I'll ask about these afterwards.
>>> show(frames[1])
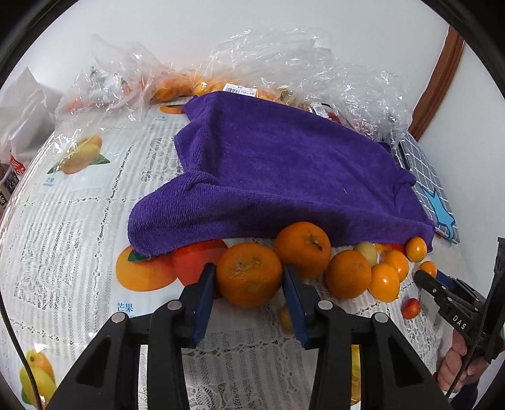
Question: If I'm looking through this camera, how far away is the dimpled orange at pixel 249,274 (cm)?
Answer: ~10.0 cm

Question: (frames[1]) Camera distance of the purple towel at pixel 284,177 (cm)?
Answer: ~20.3 cm

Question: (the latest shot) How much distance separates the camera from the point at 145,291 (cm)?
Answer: ~10.6 cm

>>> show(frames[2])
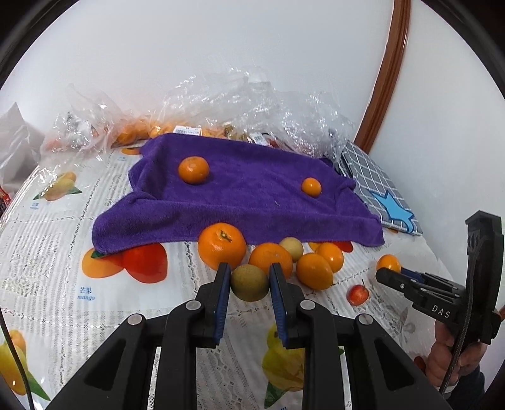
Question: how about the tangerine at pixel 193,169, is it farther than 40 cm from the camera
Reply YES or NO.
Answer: NO

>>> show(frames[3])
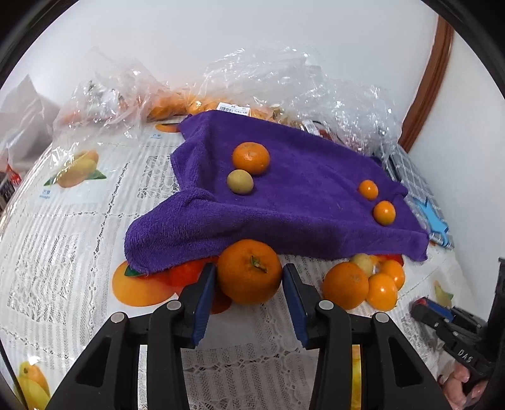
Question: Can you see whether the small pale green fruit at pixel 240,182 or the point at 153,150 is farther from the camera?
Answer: the point at 153,150

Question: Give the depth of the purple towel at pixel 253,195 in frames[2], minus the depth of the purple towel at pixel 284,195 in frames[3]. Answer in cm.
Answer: 6.2 cm

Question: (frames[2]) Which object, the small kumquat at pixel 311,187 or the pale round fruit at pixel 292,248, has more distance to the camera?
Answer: the small kumquat

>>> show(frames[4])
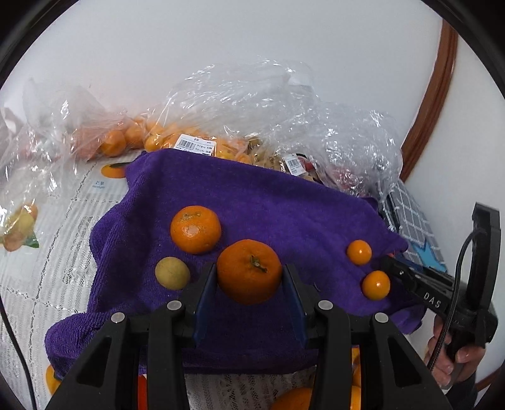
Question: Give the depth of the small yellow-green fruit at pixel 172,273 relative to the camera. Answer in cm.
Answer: ~12.0 cm

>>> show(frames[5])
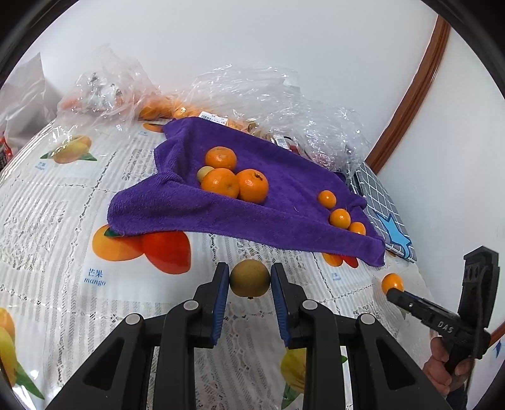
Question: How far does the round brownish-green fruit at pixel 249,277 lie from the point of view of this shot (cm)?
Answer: ~11.0 cm

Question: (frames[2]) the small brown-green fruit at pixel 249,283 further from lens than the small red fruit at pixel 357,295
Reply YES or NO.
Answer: NO

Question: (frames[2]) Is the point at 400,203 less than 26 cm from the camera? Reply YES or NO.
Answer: NO

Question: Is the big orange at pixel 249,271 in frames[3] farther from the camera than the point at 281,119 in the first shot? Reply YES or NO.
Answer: NO

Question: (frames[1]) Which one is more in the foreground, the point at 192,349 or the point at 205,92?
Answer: the point at 192,349

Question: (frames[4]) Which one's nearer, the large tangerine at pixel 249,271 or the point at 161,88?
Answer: the large tangerine at pixel 249,271

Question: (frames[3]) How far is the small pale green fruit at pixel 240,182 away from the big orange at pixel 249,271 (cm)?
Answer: ~9.9 cm

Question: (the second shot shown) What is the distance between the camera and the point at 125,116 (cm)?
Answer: ~28.9 cm

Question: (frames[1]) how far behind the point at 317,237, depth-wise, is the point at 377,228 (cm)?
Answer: ~4.1 cm

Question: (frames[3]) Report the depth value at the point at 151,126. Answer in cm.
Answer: ~25.0 cm

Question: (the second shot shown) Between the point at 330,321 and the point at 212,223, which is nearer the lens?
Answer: the point at 330,321

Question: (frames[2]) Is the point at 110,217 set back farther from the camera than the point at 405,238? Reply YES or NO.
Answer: NO

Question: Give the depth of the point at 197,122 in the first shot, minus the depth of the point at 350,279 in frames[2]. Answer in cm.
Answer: -3.3 cm

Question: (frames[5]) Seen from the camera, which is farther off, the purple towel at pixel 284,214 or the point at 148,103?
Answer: the point at 148,103

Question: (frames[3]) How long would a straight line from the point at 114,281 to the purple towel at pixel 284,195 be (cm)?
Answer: ~18.1 cm

